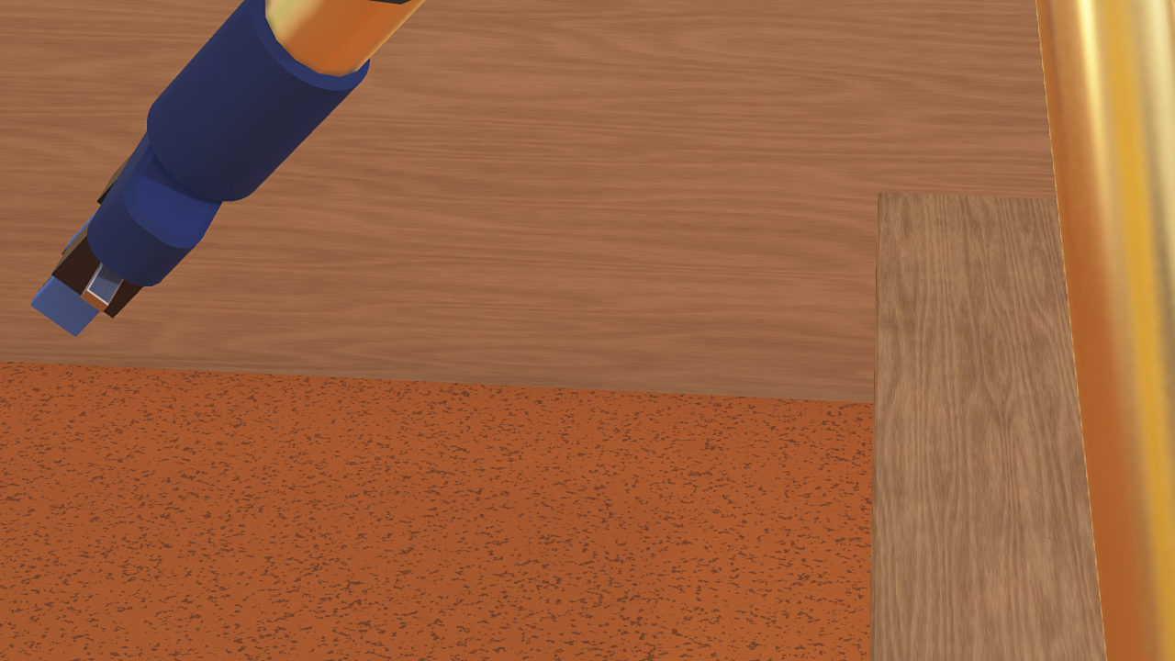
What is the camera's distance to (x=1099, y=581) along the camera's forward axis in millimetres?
782

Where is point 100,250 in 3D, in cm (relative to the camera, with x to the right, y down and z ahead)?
(-17.6, -2.9, 86.6)

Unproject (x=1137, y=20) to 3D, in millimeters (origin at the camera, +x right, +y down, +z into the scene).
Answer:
(164, -92, 714)

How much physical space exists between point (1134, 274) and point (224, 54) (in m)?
0.321

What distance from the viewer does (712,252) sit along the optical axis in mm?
3759

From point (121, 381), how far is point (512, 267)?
66.8cm

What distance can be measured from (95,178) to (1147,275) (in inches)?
128.09

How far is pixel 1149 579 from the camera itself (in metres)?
0.764

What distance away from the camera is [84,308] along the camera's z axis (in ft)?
3.037

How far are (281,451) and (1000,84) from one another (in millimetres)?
1220

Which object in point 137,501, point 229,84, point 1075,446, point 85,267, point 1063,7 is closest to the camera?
point 1063,7

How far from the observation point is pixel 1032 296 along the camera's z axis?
1.758 meters

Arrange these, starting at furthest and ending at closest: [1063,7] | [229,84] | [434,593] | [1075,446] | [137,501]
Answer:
[137,501] > [434,593] > [1075,446] > [229,84] > [1063,7]

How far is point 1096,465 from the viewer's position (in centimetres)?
76.5

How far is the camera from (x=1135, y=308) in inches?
29.06

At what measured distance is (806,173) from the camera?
145.53 inches

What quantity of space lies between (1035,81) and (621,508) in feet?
2.965

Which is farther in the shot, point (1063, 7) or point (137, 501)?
point (137, 501)

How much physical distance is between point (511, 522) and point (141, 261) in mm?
2545

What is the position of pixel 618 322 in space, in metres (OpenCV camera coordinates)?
(0.049, -0.012, 3.818)

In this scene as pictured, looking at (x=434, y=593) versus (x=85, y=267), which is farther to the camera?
(x=434, y=593)

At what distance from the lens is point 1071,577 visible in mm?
1325
